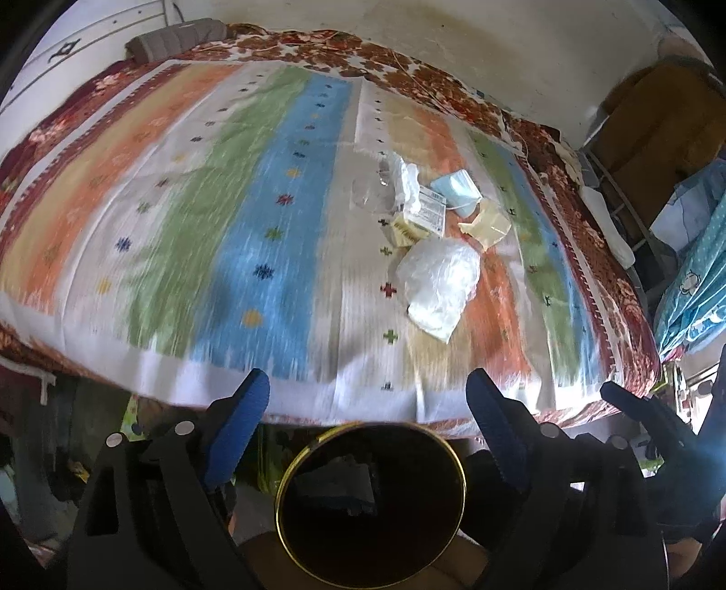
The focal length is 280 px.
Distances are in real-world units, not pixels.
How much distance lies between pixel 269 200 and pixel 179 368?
0.237 metres

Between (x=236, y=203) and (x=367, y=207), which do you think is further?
(x=367, y=207)

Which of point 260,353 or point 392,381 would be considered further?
point 392,381

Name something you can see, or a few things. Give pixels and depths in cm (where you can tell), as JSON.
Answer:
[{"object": "bed", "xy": [317, 399], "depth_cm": 25.8}, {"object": "striped bedspread", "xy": [217, 227], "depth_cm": 29.2}, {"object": "crumpled clear plastic bag", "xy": [437, 284]}, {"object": "dark bin", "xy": [371, 504], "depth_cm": 40.2}, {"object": "pale blue face mask", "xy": [456, 191], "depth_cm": 41.8}]

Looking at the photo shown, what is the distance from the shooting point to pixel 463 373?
1.026 feet

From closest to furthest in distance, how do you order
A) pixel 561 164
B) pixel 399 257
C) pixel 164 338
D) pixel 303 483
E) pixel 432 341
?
1. pixel 164 338
2. pixel 432 341
3. pixel 399 257
4. pixel 303 483
5. pixel 561 164

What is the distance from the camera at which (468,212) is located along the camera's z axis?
0.449m

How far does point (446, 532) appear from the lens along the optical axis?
0.271 meters

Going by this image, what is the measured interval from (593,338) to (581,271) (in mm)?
212

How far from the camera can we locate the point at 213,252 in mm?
275

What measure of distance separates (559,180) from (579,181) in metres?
0.174

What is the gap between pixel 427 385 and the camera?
0.295 meters

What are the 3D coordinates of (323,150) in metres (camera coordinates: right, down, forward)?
(-0.075, -0.256, 0.425)

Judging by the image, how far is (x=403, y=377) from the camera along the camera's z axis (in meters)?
0.287

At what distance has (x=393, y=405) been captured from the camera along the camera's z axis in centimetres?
28.2

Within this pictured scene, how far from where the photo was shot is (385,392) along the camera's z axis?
0.279m

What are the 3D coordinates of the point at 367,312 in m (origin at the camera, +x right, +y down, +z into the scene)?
(0.000, 0.013, 0.304)

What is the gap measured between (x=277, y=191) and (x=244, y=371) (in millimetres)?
242
